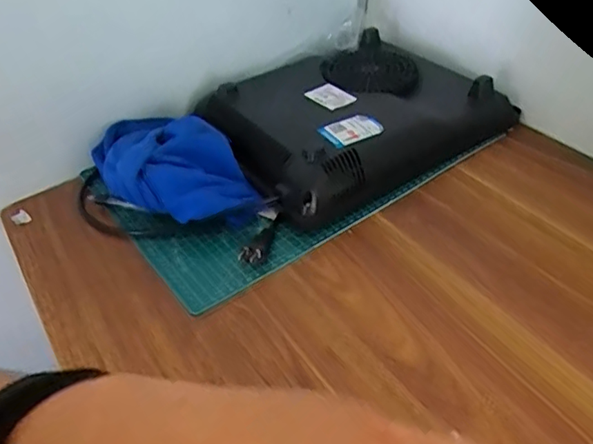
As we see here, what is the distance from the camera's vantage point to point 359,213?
590 millimetres

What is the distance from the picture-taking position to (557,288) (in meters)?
0.51

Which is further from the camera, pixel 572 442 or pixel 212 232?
pixel 212 232

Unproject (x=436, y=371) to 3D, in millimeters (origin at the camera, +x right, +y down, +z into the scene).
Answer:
(111, 119, 435)

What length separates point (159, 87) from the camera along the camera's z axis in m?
0.73

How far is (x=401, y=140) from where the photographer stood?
2.022 ft

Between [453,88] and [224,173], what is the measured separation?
12.38 inches

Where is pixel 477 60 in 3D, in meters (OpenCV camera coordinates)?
(0.253, -0.227, 0.777)

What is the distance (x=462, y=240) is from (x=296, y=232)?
0.17 metres

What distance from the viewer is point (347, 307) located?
1.623 ft

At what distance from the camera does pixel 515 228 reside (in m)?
0.57

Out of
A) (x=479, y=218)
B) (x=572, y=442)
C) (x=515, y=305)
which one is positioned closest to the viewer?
(x=572, y=442)

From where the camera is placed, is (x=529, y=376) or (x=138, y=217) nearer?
(x=529, y=376)

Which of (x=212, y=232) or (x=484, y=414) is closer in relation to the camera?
(x=484, y=414)

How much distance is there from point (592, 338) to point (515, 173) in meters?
0.23

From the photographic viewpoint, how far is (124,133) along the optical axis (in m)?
0.65

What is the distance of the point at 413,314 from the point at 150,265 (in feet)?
0.82

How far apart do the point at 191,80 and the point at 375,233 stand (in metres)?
0.38

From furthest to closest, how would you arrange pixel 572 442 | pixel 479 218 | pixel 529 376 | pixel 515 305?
pixel 479 218, pixel 515 305, pixel 529 376, pixel 572 442

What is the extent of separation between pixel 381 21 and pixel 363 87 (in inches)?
8.61

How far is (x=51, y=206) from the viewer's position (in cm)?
63.4

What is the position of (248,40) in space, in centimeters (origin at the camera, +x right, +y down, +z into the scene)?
(-7.1, -27.1, 82.5)

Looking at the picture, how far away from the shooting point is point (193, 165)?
0.61 m
